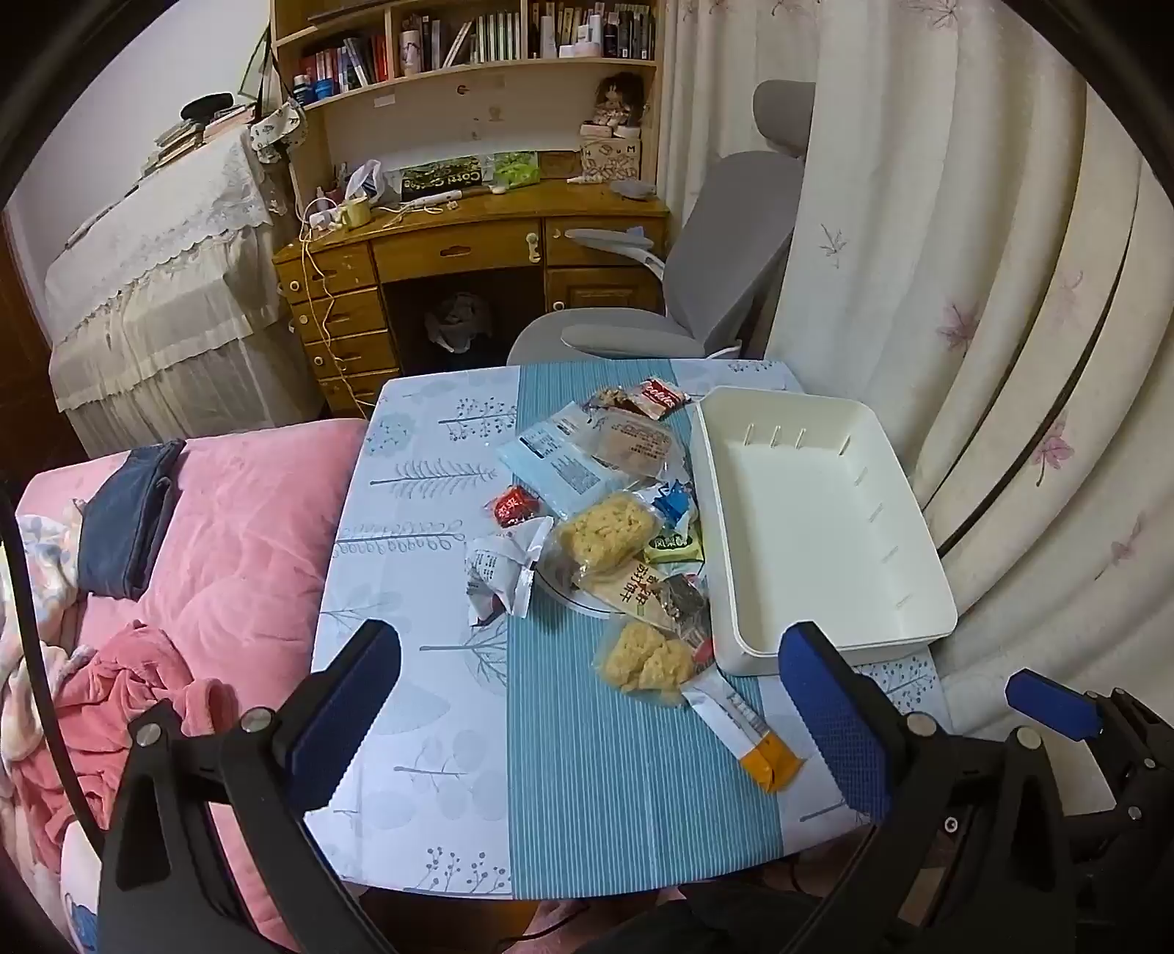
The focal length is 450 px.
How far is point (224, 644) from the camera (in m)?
0.480
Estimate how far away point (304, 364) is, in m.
1.343
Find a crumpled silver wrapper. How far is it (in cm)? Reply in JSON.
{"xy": [498, 567], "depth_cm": 36.9}
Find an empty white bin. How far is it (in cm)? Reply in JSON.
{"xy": [807, 528], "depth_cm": 46.6}
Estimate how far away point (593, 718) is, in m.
0.352
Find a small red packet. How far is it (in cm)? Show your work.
Pixel: (512, 506)
Endpoints: (492, 513), (537, 496)
Span in the image = sqrt((537 - 492)**2 + (513 - 496)**2) = 48 px
Real span ~ 5.0 cm
Distance = focal length * real span / span in the image = 450 * 5.0 / 48 = 46.9 cm
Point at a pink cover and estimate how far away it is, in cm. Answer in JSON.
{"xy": [243, 528], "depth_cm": 60.8}
